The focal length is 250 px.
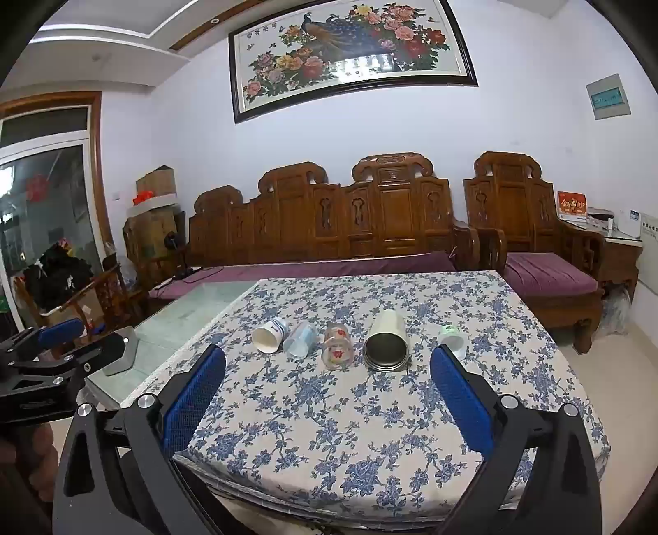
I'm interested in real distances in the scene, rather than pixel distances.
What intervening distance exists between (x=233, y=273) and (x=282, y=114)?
1.22 meters

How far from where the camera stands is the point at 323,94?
142.8 centimetres

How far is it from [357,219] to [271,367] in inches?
49.30

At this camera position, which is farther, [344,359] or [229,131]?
[229,131]

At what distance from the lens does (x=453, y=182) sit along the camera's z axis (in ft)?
4.61

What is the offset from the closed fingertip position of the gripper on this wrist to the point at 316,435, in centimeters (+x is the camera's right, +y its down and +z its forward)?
(-1.8, 21.6, 22.0)

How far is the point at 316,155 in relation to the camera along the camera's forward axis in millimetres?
1607

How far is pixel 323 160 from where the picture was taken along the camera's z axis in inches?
63.23

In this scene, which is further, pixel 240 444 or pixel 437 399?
pixel 437 399

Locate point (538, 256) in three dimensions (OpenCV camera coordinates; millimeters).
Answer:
(1250, -127, 1117)

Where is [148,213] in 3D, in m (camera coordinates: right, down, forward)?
(-1.527, -0.546, 1.712)

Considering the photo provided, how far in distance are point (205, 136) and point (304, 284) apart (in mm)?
1776

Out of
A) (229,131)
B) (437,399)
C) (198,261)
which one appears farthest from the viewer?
(198,261)

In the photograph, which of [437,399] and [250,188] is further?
[250,188]

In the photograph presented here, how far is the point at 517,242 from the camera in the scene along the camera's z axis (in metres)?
1.28

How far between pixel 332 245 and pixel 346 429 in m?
1.39

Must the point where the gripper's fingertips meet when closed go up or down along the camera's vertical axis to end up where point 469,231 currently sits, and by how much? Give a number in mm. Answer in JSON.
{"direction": "up", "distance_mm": 226}

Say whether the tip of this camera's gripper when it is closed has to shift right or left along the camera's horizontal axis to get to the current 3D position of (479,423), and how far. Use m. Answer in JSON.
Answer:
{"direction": "right", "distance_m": 0.051}

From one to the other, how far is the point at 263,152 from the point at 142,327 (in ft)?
4.85

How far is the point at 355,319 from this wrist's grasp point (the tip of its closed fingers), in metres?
0.57

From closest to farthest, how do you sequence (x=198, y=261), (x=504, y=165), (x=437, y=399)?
(x=437, y=399) → (x=504, y=165) → (x=198, y=261)

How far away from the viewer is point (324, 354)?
20.80 inches

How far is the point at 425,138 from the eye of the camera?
1364 mm

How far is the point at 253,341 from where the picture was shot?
58.9 cm

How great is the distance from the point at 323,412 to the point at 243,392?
0.17m

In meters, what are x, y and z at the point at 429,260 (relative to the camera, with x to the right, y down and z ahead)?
(0.576, -0.098, 1.353)

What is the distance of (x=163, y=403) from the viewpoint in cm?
6.8
